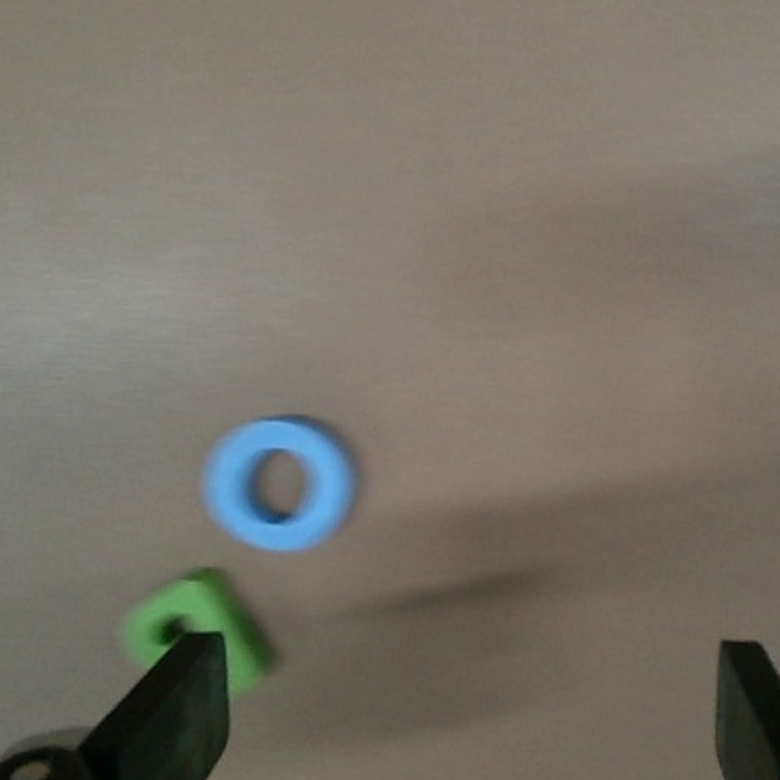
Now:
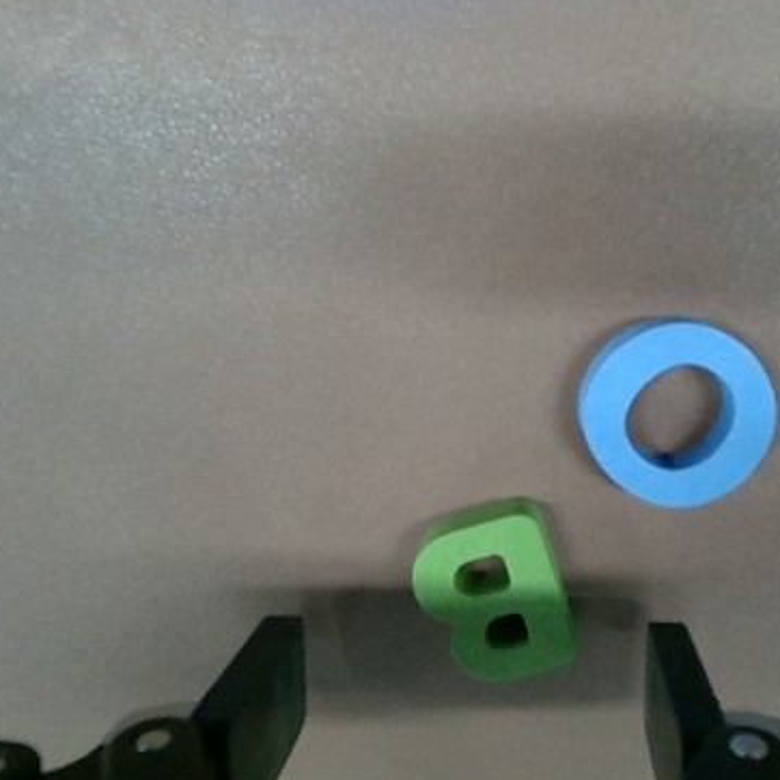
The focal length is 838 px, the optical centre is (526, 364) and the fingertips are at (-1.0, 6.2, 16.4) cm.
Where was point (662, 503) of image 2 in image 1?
[287, 549]
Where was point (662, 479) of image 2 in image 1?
[277, 532]
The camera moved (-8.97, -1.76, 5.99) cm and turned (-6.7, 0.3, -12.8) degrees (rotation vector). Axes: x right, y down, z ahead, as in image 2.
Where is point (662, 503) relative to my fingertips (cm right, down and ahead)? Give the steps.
In image 1: (287, 549)
Lens distortion: small
Without the rotation = (287, 549) rotated by (6.7, -0.3, 12.8) degrees = (262, 393)
Parallax in x = 262 - 662 = -400 px
Pixels from centre = 262 - 526 = -264 px
Depth = (focal length * move right - pixels from centre * move ahead) / parallax = (838 * (-8.97) - (-264) * 5.99) / (-400) = (-7516.86 - (-1581.36)) / (-400) = -5935.5 / (-400) = 14.8 cm
Right of the camera = (x - centre x) * depth / focal length = (662 - 526) * 14.8 / 838 = 2.4 cm
Down from the camera = (y - centre y) * depth / focal length = (503 - 364) * 14.8 / 838 = 2.5 cm
Offset = (right, down, depth) - fingertips = (2.4, 2.5, 14.8) - (-1.0, 6.2, 16.4) = (3.4, -3.7, -1.6) cm
Between the fingers? no
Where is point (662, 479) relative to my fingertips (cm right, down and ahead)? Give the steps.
In image 1: (277, 532)
Lens distortion: small
Without the rotation = (277, 532) rotated by (6.7, -0.3, 12.8) degrees = (255, 374)
Parallax in x = 255 - 662 = -407 px
Pixels from centre = 255 - 526 = -271 px
Depth = (focal length * move right - pixels from centre * move ahead) / parallax = (838 * (-8.97) - (-271) * 5.99) / (-407) = (-7516.86 - (-1623.29)) / (-407) = -5893.57 / (-407) = 14.5 cm
Right of the camera = (x - centre x) * depth / focal length = (662 - 526) * 14.5 / 838 = 2.4 cm
Down from the camera = (y - centre y) * depth / focal length = (479 - 364) * 14.5 / 838 = 2.0 cm
Offset = (right, down, depth) - fingertips = (2.4, 2.0, 14.5) - (-1.0, 6.2, 16.4) = (3.4, -4.2, -1.9) cm
Between the fingers? no
